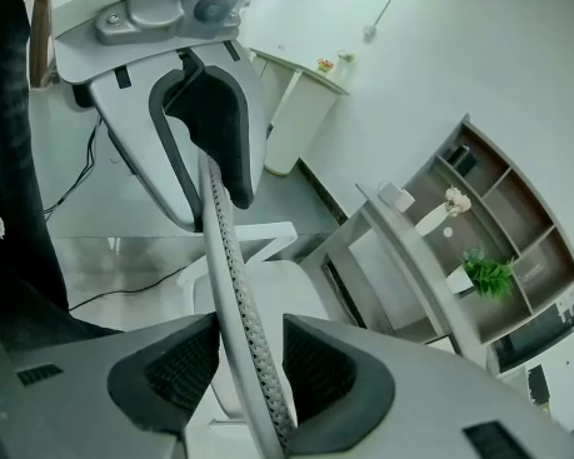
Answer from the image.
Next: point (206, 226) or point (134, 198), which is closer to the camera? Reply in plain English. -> Going with point (206, 226).
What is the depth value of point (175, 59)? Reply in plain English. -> 6.7 cm or so.
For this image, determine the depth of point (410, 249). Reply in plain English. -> Around 69.0 cm.
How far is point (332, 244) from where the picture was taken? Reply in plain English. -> Depth: 111.1 cm.
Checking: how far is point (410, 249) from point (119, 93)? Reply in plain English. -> Looks like 85.9 cm.
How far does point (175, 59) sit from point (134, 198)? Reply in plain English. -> The distance is about 89.9 cm.
